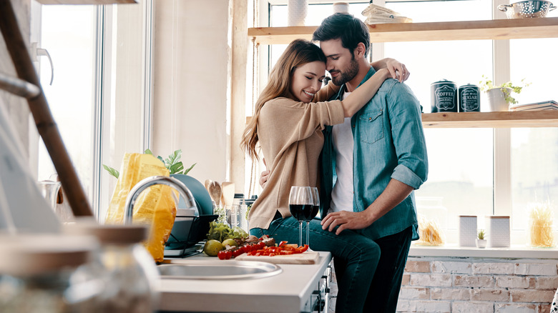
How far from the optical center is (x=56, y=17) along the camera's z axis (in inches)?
78.5

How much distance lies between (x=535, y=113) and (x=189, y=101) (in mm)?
2052

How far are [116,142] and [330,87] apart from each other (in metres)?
1.11

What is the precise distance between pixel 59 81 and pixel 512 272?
2.61 metres

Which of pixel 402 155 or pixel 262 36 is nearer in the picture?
pixel 402 155

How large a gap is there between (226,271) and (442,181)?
2.41 metres

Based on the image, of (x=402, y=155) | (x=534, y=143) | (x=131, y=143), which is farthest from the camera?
(x=534, y=143)

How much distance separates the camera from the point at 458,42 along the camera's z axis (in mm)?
3525

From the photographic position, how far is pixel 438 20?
356 centimetres

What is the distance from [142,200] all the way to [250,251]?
0.39 metres

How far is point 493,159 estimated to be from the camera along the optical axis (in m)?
3.40

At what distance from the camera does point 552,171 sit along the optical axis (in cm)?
336

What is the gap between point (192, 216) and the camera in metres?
1.58

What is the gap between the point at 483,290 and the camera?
3.00 metres

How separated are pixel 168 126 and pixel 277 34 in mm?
891

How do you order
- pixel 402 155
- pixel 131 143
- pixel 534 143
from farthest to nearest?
1. pixel 534 143
2. pixel 131 143
3. pixel 402 155

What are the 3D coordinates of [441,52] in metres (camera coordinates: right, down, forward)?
(1.12, -0.72, 3.54)

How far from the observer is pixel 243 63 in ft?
10.7

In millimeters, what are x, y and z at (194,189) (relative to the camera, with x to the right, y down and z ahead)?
(-301, 118, 1825)

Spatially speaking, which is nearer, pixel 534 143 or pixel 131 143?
pixel 131 143

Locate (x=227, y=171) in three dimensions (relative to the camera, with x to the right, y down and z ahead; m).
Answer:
(-0.31, 0.09, 3.06)

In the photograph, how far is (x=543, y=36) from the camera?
3.24 m
